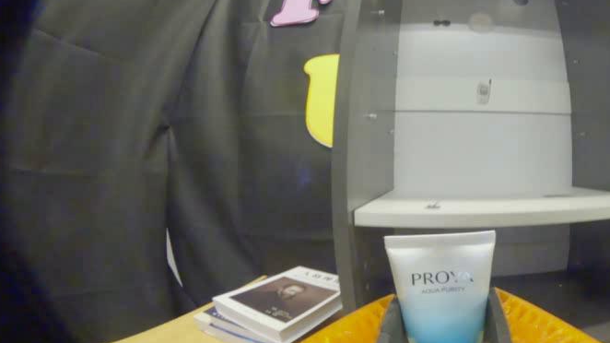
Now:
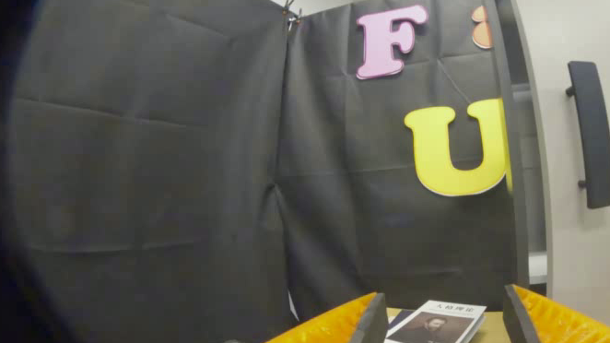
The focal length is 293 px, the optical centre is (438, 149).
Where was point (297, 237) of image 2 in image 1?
[184, 187]
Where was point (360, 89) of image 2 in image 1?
[270, 36]
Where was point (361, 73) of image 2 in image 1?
[276, 20]
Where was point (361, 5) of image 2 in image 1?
out of view
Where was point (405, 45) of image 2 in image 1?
out of view
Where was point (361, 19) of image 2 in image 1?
out of view
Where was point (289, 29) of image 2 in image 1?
out of view
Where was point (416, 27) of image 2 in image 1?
out of view
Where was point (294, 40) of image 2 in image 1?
out of view
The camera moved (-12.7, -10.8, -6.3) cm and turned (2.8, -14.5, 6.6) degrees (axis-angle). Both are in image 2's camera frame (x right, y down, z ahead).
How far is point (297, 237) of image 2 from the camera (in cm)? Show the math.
In image 1: (184, 187)
Lens distortion: too large to triangulate
Estimated depth ≈ 106.8 cm
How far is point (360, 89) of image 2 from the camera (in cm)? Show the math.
In image 1: (270, 36)
Lens distortion: too large to triangulate
Estimated depth ≈ 114.1 cm
